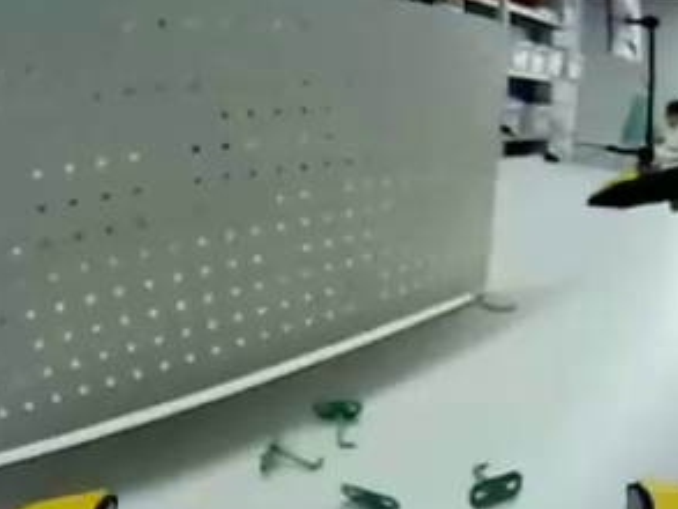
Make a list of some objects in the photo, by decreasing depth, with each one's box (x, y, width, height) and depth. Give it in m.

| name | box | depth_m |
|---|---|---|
| dark green hook | [312, 398, 51, 51] | 0.415 |
| dark green hook | [470, 463, 53, 46] | 0.315 |

